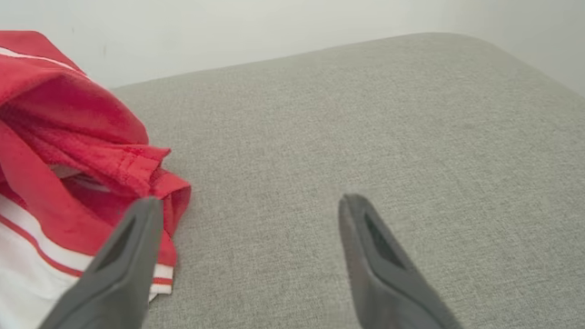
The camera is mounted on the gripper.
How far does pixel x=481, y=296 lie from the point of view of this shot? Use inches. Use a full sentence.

The estimated depth of pixel x=481, y=296 from the camera is 9.3 inches.

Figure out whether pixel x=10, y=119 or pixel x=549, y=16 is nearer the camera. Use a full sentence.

Between pixel x=549, y=16 and pixel x=10, y=119, the lens is nearest to pixel x=10, y=119.

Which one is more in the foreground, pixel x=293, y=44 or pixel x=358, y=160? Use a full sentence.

Checking pixel x=293, y=44 against pixel x=358, y=160, the one with less depth is pixel x=358, y=160.

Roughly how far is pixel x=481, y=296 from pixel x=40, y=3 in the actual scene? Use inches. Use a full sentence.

As the crow flies, pixel x=481, y=296 to pixel x=40, y=3 is 25.6 inches.

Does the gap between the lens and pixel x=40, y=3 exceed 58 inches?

no

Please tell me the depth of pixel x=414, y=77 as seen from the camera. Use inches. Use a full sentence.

In this image, the depth of pixel x=414, y=77 is roughly 17.2 inches.

